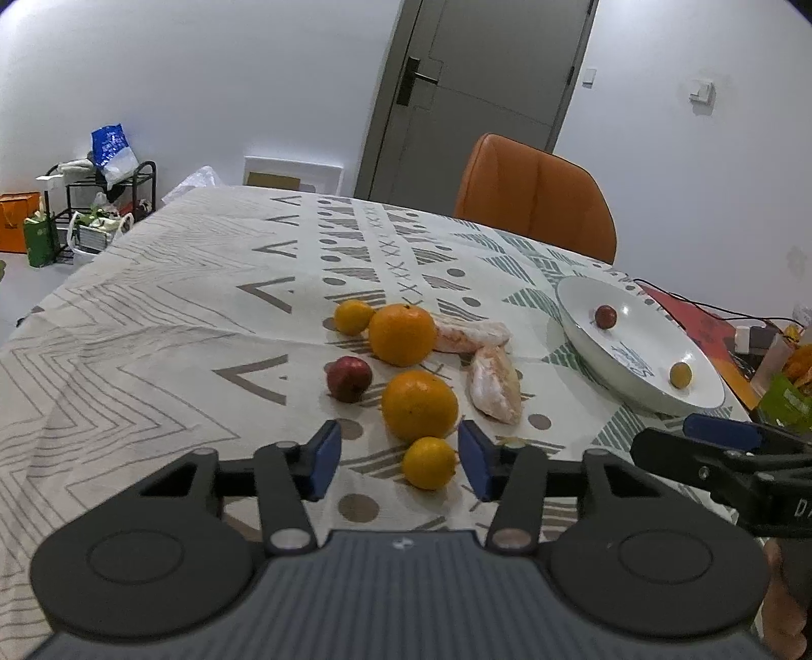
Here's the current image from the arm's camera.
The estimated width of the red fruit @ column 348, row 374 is 23 millimetres.
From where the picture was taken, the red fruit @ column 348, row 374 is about 197 millimetres away.
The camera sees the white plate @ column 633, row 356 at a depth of 336 millimetres.
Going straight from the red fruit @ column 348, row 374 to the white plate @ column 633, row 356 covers 300 millimetres.
